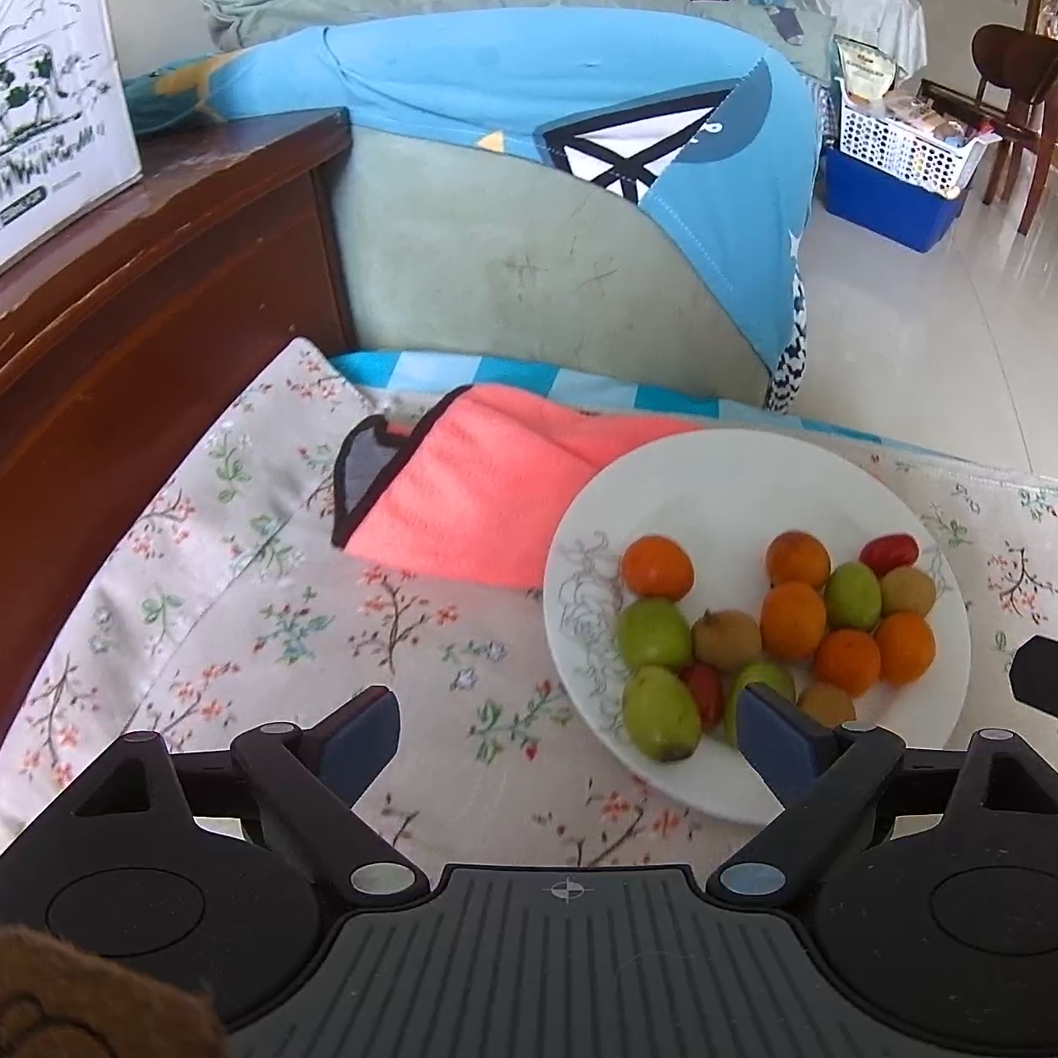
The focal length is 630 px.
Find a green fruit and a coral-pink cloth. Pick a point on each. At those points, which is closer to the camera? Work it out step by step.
Green fruit: at (660, 716), depth ≈ 21.6 cm
Coral-pink cloth: at (476, 505), depth ≈ 30.1 cm
Depths: 21.6 < 30.1
Closer to the camera: green fruit
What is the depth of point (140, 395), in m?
0.270
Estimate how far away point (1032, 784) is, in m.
0.070
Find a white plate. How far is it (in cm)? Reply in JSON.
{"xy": [721, 490], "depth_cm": 31.7}
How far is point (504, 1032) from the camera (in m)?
0.040
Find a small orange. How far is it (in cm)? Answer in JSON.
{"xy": [848, 654], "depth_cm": 24.0}
